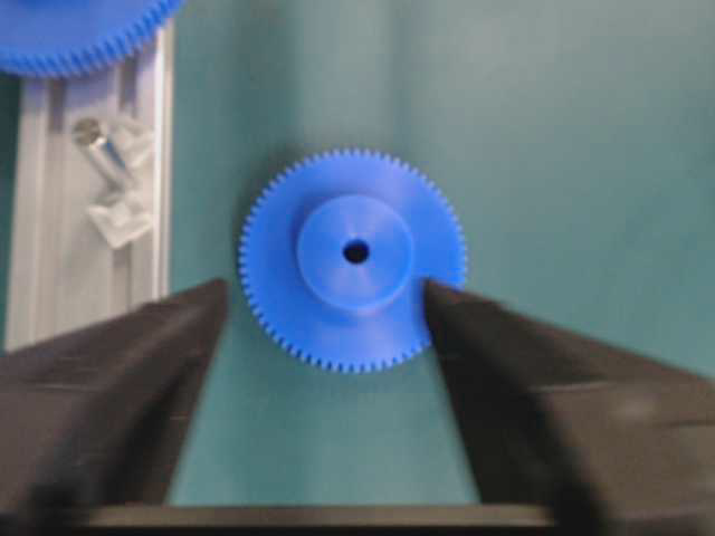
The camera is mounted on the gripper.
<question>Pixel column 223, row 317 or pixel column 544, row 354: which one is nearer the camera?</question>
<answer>pixel column 544, row 354</answer>
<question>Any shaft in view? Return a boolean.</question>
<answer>true</answer>
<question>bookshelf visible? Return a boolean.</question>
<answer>false</answer>
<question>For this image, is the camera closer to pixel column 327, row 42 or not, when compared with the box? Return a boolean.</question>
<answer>I can't tell, because I don't see any box.</answer>
